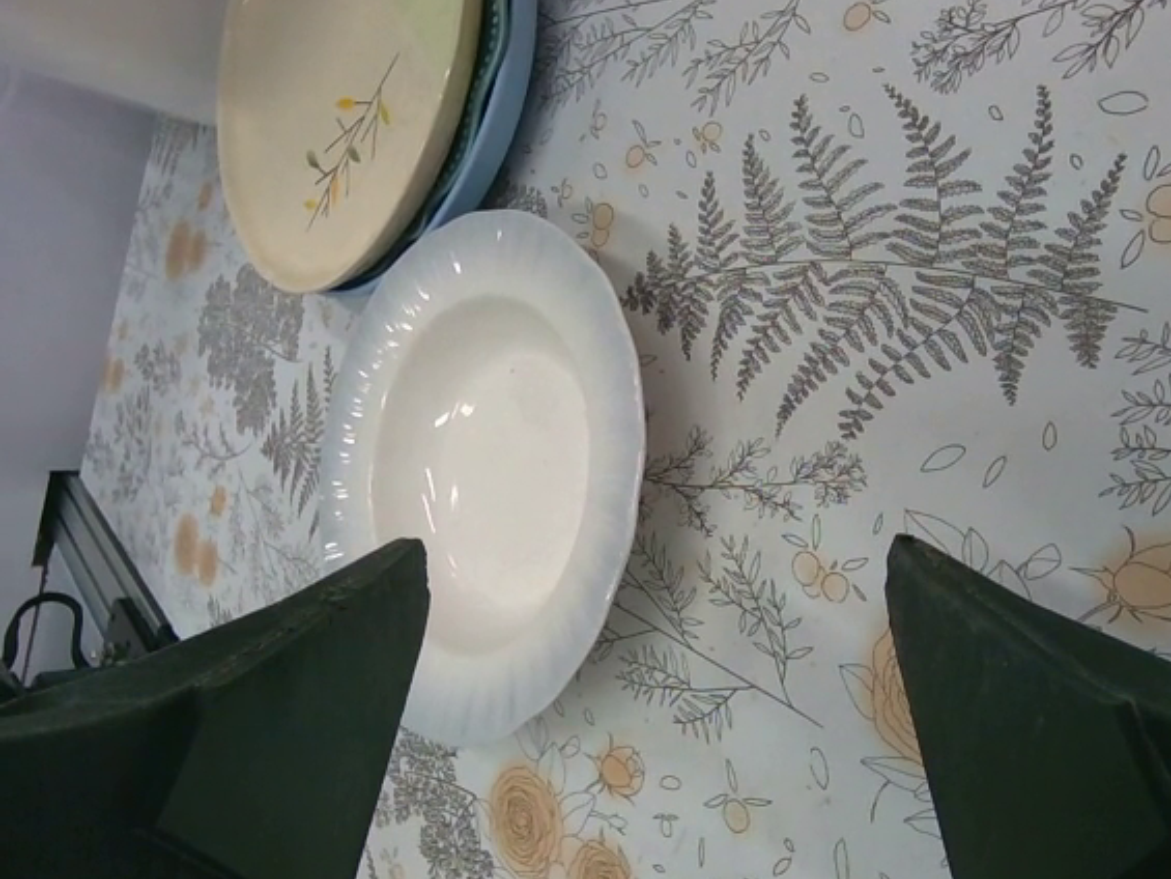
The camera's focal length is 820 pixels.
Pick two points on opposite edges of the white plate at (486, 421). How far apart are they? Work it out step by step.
True span ≈ 17.8 cm
Edges: (447, 740), (513, 212)
Span in the image = √((513 - 447)² + (740 - 212)²) = 532 px
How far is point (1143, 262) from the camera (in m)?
0.181
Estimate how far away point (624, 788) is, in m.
0.267
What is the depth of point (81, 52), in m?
0.404
